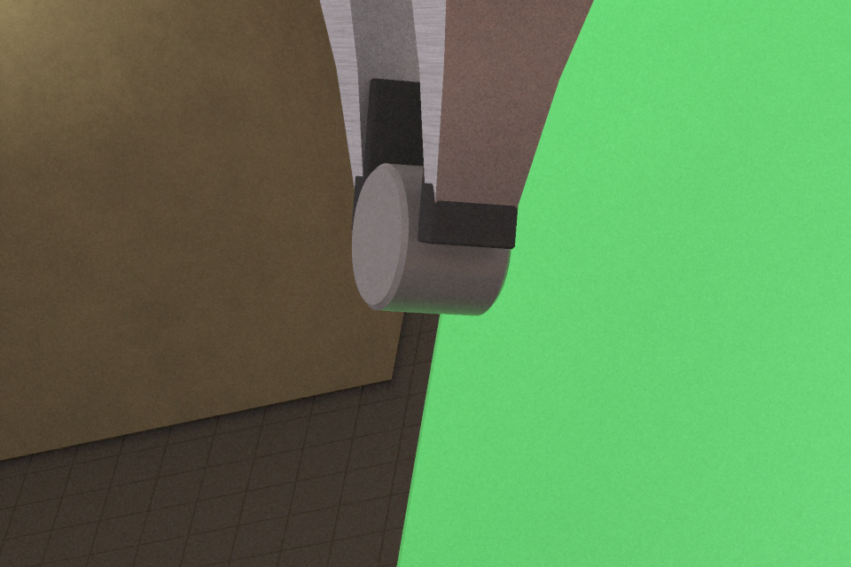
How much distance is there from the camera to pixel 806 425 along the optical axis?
0.970 metres

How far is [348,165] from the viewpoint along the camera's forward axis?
274.3 centimetres

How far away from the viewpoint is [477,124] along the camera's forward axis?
614 millimetres

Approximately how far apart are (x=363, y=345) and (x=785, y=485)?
1.774m

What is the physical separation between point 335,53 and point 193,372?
2101mm

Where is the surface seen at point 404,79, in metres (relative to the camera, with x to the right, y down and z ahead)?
(-0.004, -0.043, 0.656)

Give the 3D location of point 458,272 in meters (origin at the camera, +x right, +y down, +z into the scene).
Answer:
(0.007, -0.002, 0.629)

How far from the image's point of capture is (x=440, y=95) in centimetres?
61.0

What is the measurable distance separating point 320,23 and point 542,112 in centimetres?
214.4

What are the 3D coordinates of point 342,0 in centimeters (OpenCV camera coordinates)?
(-1.7, -5.9, 65.4)

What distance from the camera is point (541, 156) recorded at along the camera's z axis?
115.3cm

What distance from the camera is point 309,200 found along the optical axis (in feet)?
8.635

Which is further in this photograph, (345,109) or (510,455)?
(510,455)

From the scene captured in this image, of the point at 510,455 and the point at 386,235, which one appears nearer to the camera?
the point at 386,235

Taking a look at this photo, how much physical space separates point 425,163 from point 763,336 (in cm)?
41.2

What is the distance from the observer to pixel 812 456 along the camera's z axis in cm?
95.6

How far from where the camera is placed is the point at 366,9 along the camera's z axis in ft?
2.138

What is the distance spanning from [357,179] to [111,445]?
216.8 cm

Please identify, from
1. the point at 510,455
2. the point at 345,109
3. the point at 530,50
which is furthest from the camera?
the point at 510,455

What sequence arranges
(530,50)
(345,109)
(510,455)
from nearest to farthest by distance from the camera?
(530,50) → (345,109) → (510,455)

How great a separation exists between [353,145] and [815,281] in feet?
1.316

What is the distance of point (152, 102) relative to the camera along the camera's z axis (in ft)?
8.500
